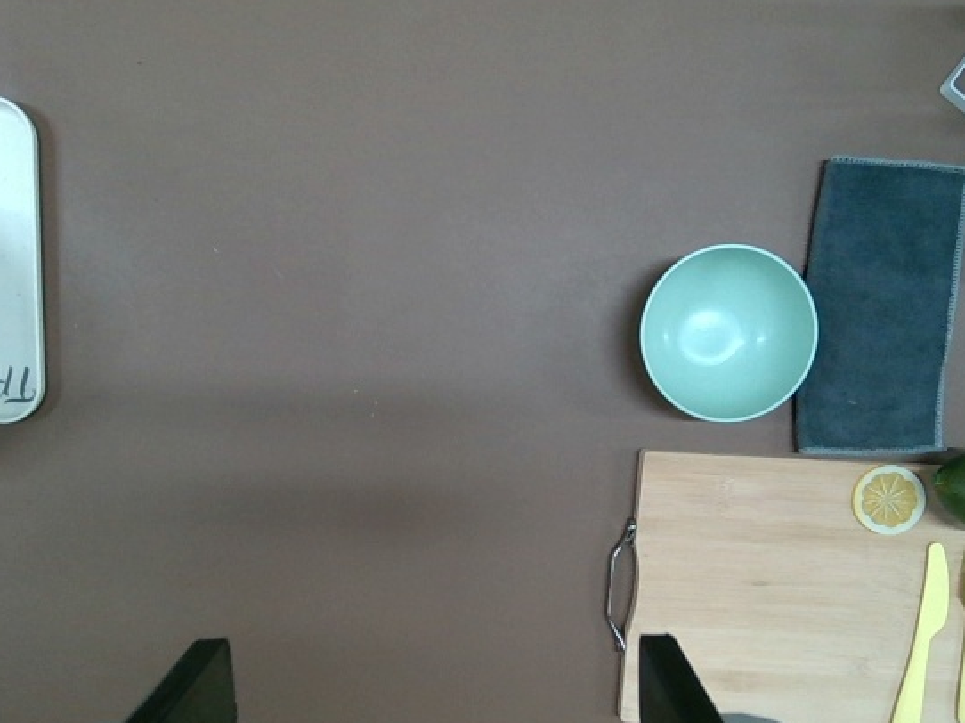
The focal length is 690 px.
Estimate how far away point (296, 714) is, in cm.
60.3
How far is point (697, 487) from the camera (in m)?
0.567
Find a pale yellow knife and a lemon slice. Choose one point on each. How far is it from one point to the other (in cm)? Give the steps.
Pale yellow knife: pixel (935, 590), depth ≈ 57.0 cm
Lemon slice: pixel (889, 501), depth ≈ 56.2 cm
Offset across the image ≈ 8.8 cm
Depth offset = 57.0 - 56.2 = 0.8 cm
Total distance = sqrt(offset across the image^2 + depth offset^2) = sqrt(8.8^2 + 0.8^2) = 8.8 cm
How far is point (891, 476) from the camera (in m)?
0.560
